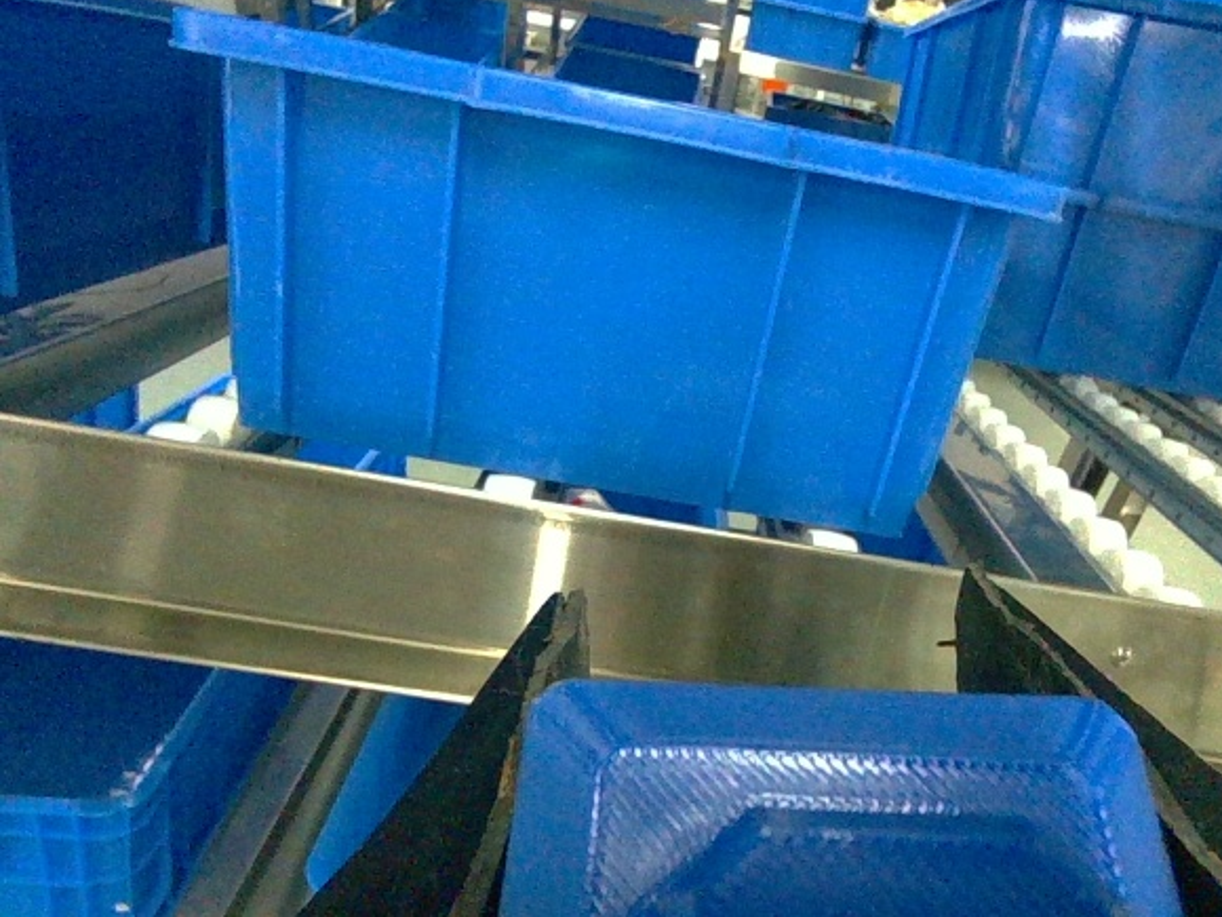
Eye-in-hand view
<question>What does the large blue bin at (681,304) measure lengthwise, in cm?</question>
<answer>Approximately 30.1cm.</answer>
